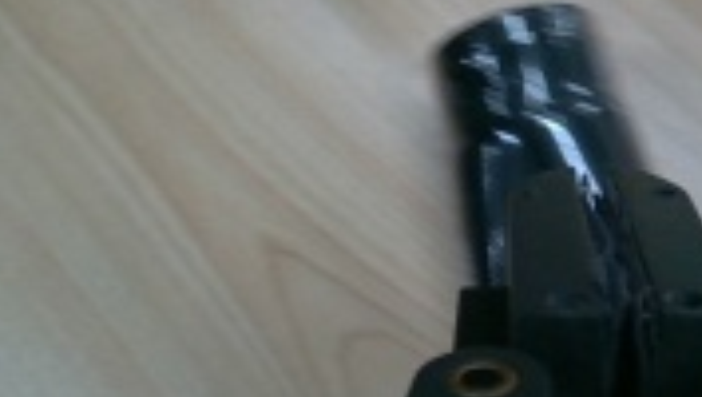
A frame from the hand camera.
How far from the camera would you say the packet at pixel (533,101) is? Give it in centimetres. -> Close to 17 centimetres.
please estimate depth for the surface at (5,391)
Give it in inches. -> Somewhere near 9 inches.
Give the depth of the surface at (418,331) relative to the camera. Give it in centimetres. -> That's 20 centimetres.
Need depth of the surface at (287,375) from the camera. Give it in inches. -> Looks like 8 inches.
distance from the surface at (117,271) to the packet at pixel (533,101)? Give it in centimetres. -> Estimated: 11 centimetres.
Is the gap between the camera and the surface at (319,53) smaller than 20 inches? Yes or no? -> Yes
